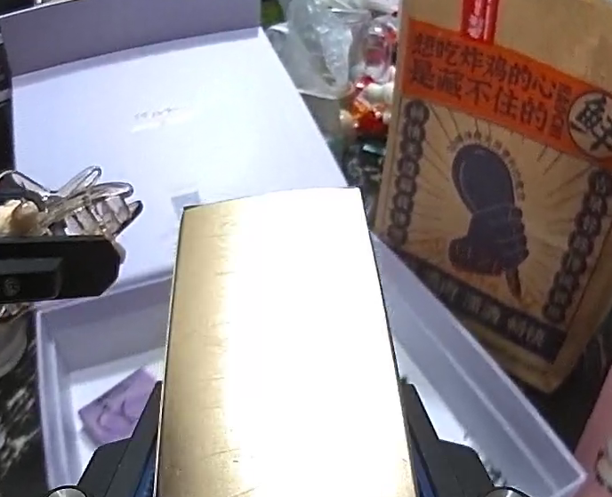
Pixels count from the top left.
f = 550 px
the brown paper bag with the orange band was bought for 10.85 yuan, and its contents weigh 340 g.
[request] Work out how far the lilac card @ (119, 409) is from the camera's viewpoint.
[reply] about 29.1 centimetres
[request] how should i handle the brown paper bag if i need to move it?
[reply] grip it gently so it doesn't tear
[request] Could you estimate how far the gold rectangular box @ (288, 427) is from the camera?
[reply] about 9.1 centimetres
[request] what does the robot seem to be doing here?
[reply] packing or unpacking a box
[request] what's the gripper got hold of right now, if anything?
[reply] a shiny gold rectangular object
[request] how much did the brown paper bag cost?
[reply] 10.85 yuan
